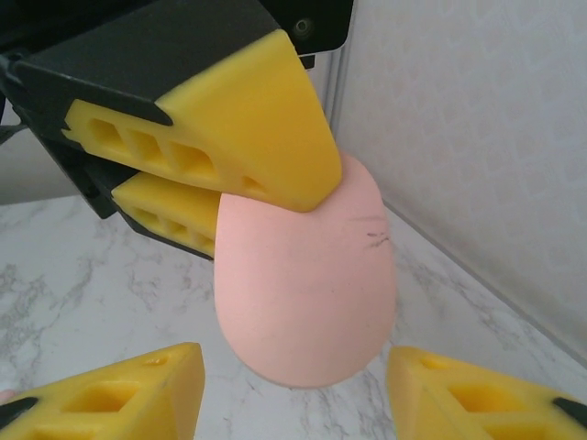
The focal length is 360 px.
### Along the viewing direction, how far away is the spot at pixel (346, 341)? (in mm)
79

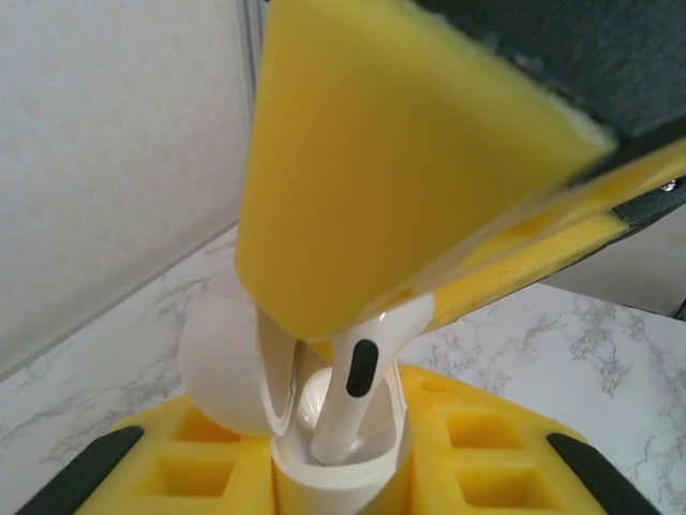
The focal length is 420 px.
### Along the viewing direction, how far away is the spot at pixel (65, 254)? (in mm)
520

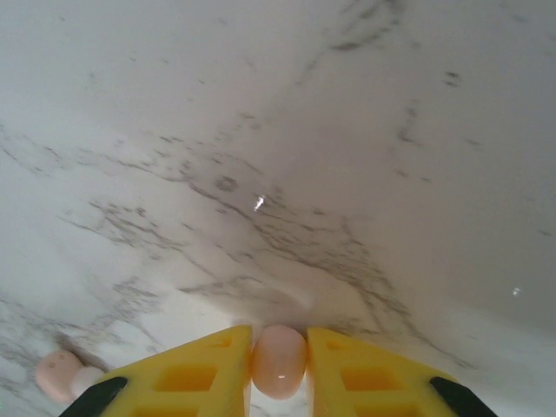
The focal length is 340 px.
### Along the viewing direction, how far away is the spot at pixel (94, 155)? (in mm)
92

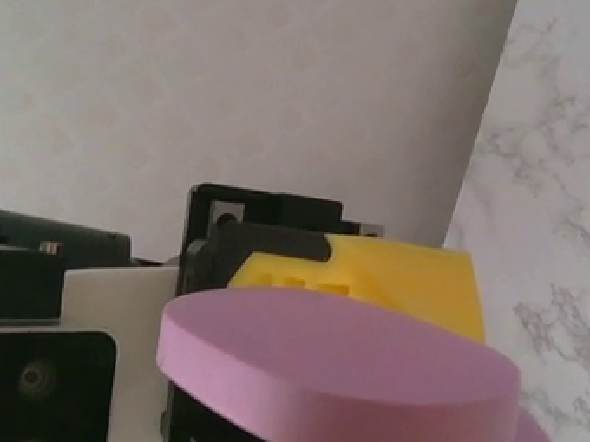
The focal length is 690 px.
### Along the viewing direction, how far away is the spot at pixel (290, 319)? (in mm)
102

